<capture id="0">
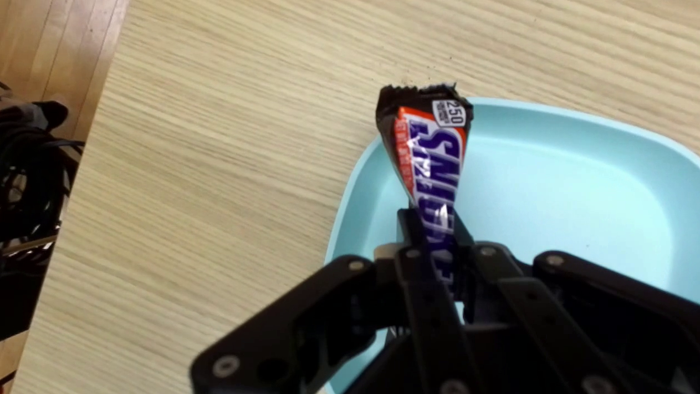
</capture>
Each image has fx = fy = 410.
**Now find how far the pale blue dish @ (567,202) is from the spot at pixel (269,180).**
Somewhere around 6.4 inches.

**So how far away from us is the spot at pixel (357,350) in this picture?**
The spot at pixel (357,350) sits about 4.8 inches away.

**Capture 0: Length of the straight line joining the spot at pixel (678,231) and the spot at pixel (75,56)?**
Best guess: 51.8 inches.

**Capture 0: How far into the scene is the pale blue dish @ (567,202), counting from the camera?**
8.4 inches.

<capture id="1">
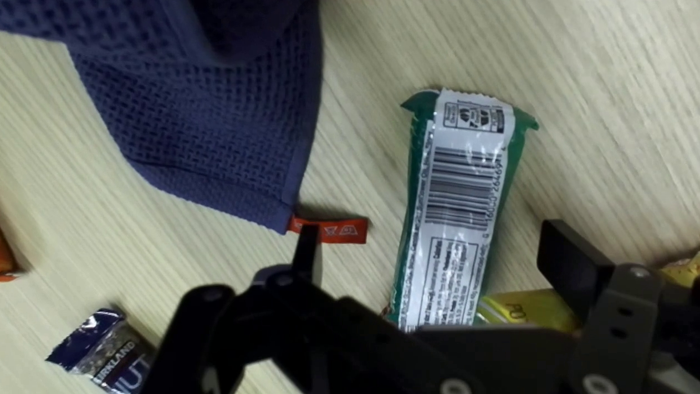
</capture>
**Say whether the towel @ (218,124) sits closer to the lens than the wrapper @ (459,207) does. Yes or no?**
no

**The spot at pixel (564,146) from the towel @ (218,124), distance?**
Estimated: 6.0 inches.

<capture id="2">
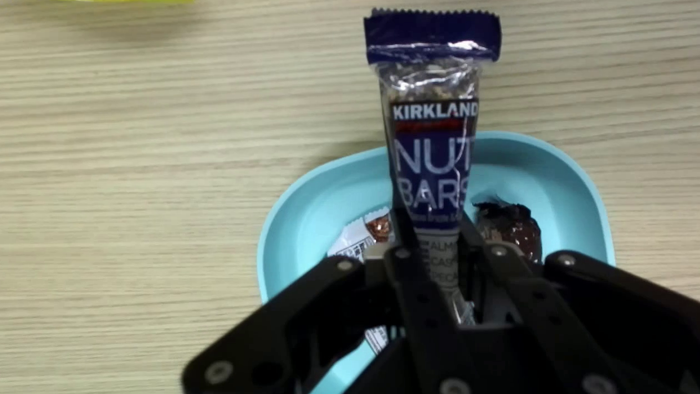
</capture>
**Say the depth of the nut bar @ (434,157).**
About 5.7 inches from the camera.

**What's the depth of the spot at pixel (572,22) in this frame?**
It's roughly 8.3 inches from the lens.

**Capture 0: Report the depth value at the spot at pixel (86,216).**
Somewhere near 9.9 inches.

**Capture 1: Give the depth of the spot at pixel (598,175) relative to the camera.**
6.6 inches from the camera.

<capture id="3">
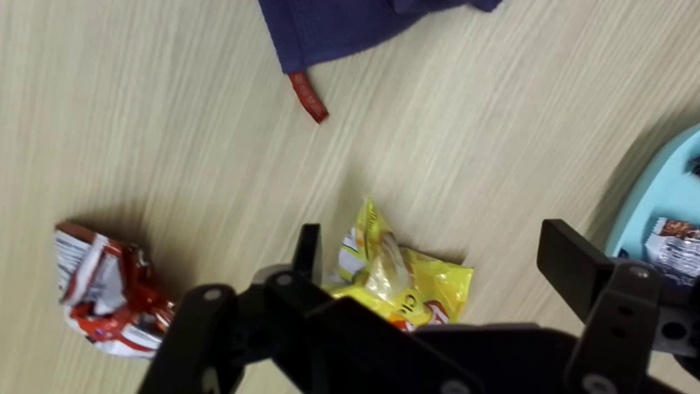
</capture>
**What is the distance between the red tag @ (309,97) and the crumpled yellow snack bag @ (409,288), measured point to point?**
Around 6.2 inches, point to point.

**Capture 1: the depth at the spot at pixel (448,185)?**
6.3 inches from the camera.

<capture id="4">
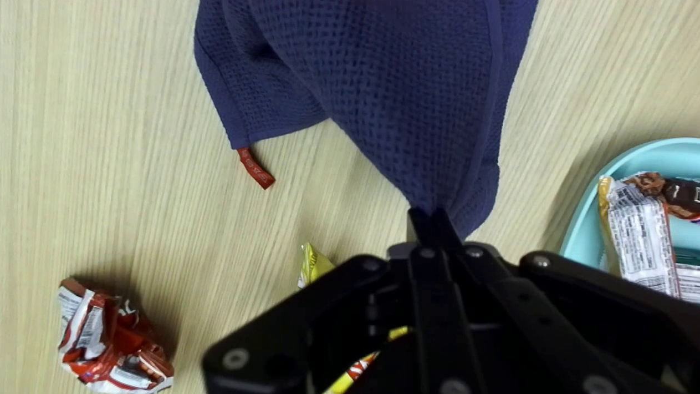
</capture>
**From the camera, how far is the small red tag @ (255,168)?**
Approximately 13.6 inches.

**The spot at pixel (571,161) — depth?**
Depth: 12.9 inches.

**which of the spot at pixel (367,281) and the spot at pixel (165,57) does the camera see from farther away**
The spot at pixel (165,57).

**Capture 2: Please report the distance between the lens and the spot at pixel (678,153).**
Somewhere near 8.7 inches.

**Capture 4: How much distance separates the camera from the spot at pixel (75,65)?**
Its depth is about 13.5 inches.

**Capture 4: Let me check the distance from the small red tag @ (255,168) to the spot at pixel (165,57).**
It's about 4.5 inches.

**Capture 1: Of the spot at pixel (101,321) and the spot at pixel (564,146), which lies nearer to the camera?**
The spot at pixel (564,146), I think.

